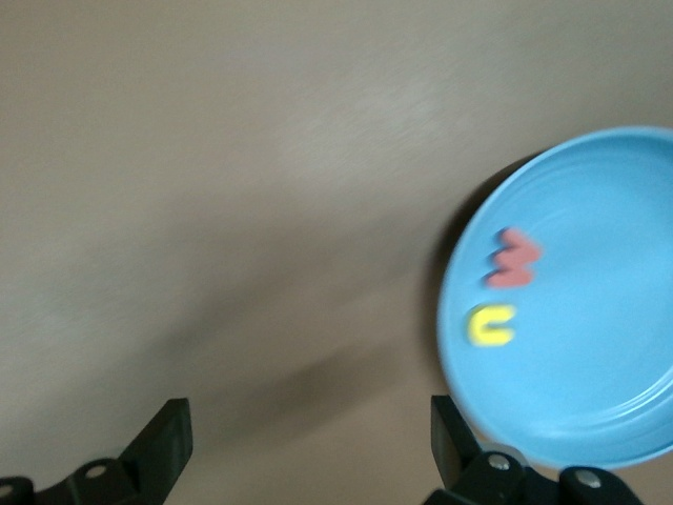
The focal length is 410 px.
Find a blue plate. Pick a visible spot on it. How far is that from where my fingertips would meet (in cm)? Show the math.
Where the fingertips would meet: pixel (312, 402), depth ≈ 16.4 cm
Blue plate: pixel (589, 316), depth ≈ 24.8 cm
Ahead = object depth - fingertip depth = 24.8 - 16.4 = 8.4 cm
Right of the fingertips ≈ 16.5 cm
Down from the fingertips ≈ -2.2 cm
Distance = √(ahead² + right² + down²) = √(8.4² + 16.5² + (-2.2)²) = 18.6 cm
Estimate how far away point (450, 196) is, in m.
0.235
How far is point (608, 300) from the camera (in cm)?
24.7
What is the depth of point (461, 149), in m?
0.231
